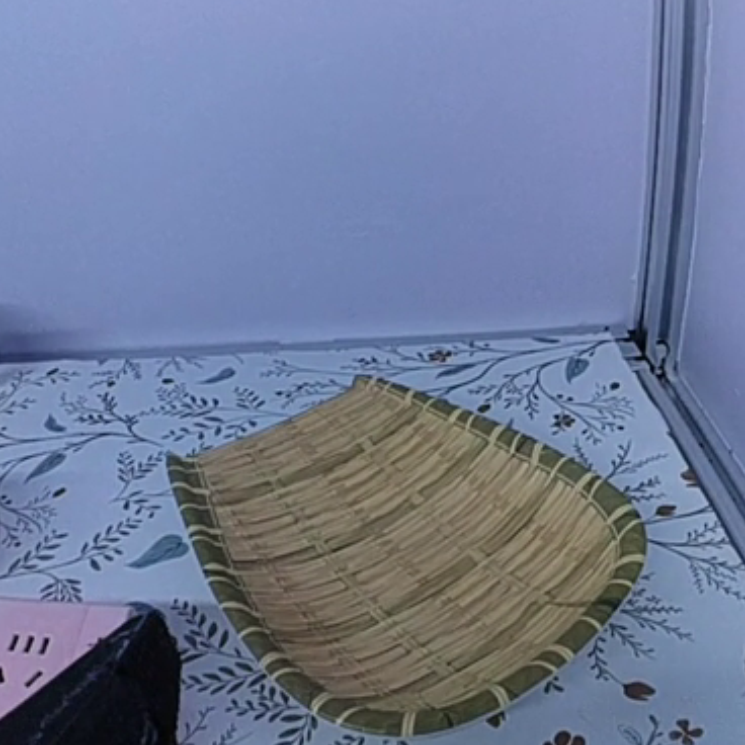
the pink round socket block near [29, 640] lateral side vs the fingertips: left
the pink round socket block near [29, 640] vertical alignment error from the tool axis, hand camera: down 9 centimetres
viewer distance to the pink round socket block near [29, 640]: 18 centimetres
